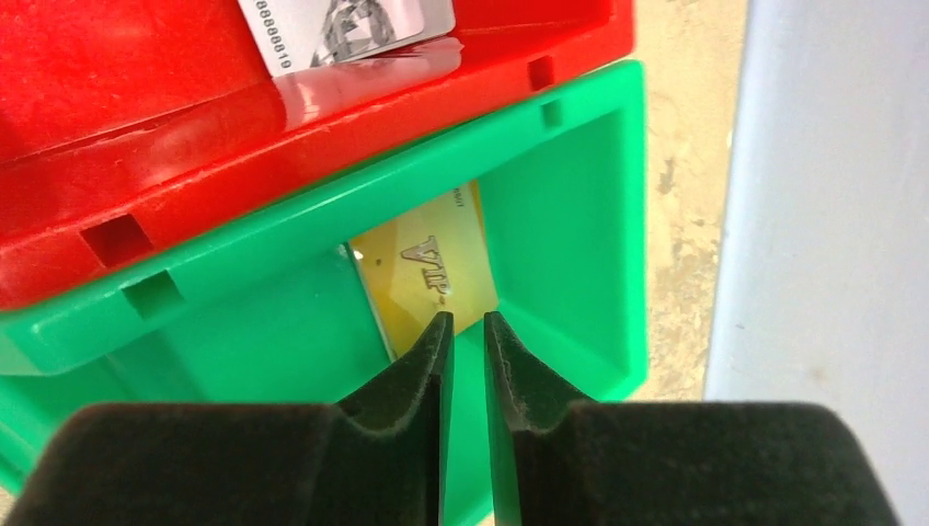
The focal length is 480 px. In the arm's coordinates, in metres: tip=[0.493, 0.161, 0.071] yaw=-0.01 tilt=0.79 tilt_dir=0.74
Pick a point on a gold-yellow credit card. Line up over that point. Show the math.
Gold-yellow credit card: pixel (421, 254)
Where the gripper would land: (392, 270)
Offset right in the image ≈ 0.013 m
Offset up in the image ≈ 0.004 m
Image right, in the arm's axes = (cos(yaw), sin(yaw)) = (cos(-0.01), sin(-0.01)) = (1.000, -0.010)
Image up, in the arm's axes = (-sin(yaw), cos(yaw)) = (0.010, 1.000)
Move = offset right × image right + offset up × image up = 0.013 × (1.000, -0.010) + 0.004 × (0.010, 1.000) = (0.013, 0.004) m
Goal = tip + move = (0.493, 0.161) + (0.013, 0.004) = (0.506, 0.165) m
Length of the move = √(0.013² + 0.004²) = 0.014 m
Already lined up (within 0.02 m)? 0.014 < 0.02, so yes
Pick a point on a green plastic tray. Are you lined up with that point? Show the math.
Green plastic tray: pixel (233, 320)
Where the gripper would land: (392, 270)
Offset right in the image ≈ -0.058 m
Offset up in the image ≈ -0.007 m
Image right, in the arm's axes = (cos(yaw), sin(yaw)) = (cos(-0.01), sin(-0.01)) = (1.000, -0.010)
Image up, in the arm's axes = (-sin(yaw), cos(yaw)) = (0.010, 1.000)
Move = offset right × image right + offset up × image up = -0.058 × (1.000, -0.010) + (-0.007) × (0.010, 1.000) = (-0.058, -0.006) m
Goal = tip + move = (0.493, 0.161) + (-0.058, -0.006) = (0.435, 0.155) m
Length of the move = √((-0.058)² + (-0.006)²) = 0.058 m
Lined up (within 0.02 m)? 0.058 ≥ 0.02, so no
